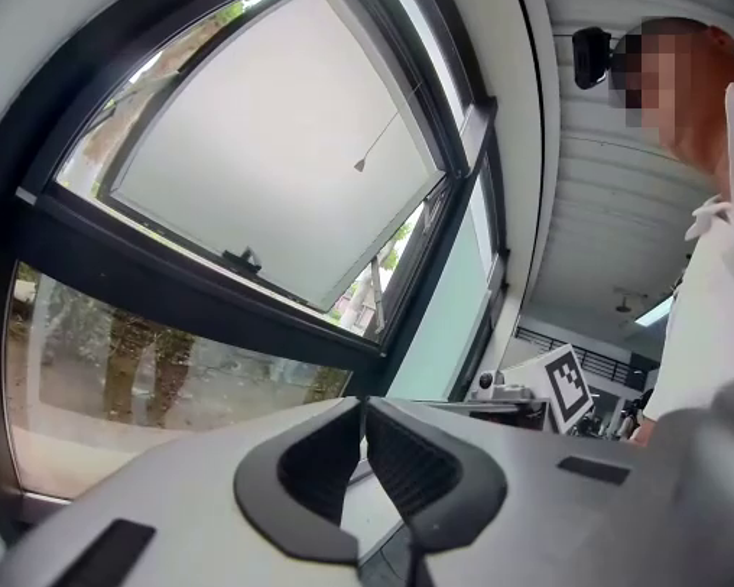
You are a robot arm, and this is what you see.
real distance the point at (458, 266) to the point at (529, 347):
231.3 centimeters
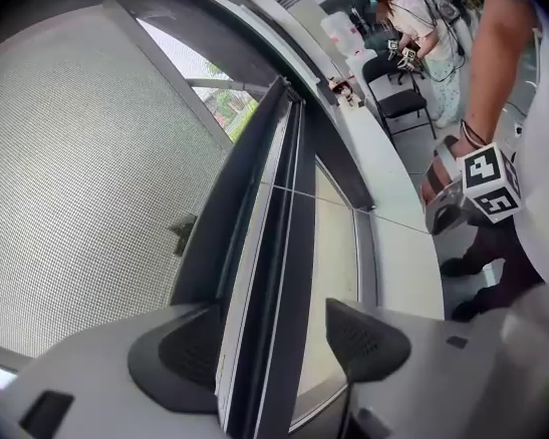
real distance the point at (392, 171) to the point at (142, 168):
121.0 centimeters
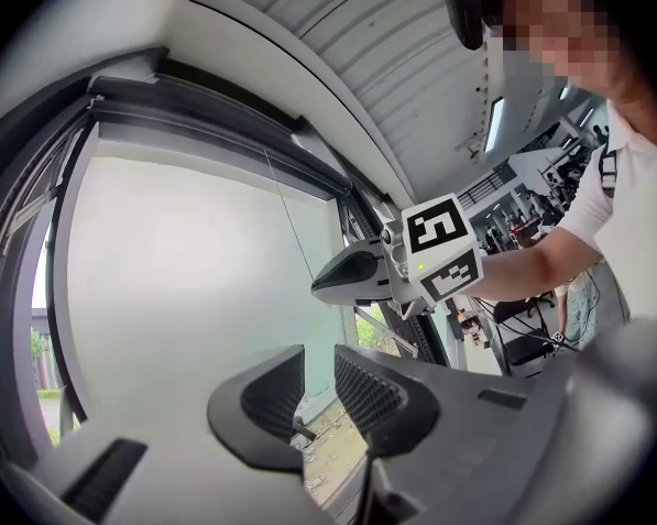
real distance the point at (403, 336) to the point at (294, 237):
52.8 centimeters
